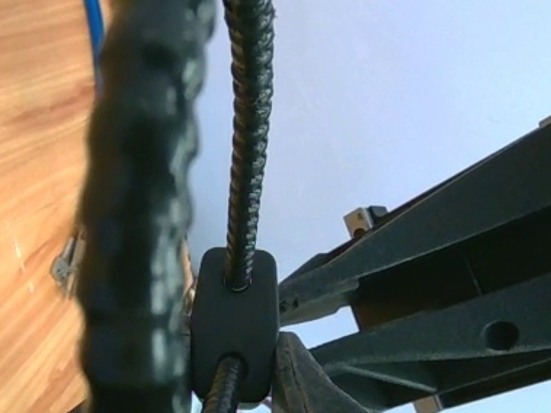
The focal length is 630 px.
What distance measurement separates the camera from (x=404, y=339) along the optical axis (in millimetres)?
173

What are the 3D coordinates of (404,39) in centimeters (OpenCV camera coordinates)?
(13.6, -17.6, 69.6)

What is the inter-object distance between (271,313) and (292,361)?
2.1 cm

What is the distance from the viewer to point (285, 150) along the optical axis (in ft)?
2.510

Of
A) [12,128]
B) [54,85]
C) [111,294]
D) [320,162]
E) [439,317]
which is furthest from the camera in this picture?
[320,162]

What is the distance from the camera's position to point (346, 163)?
756 millimetres

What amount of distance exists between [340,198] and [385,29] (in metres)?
0.198

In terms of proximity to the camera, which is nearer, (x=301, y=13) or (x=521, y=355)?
(x=521, y=355)

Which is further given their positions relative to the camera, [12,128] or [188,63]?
[12,128]

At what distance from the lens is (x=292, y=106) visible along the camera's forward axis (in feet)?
2.441

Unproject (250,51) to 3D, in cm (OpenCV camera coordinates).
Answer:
(-0.4, -2.1, 8.7)

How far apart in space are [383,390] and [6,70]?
350 mm

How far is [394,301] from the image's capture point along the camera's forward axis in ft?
0.655

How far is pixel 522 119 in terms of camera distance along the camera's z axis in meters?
0.703

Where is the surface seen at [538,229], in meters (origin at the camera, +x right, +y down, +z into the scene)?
(0.075, 0.007, 0.183)

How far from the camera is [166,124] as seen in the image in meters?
0.052

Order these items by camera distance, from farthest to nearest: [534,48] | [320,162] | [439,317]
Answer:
[320,162]
[534,48]
[439,317]

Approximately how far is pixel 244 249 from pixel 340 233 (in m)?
0.671

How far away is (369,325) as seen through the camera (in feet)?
0.674

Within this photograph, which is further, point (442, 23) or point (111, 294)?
point (442, 23)

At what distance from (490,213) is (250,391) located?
92 mm

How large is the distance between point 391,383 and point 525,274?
56mm

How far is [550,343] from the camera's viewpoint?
0.549 ft
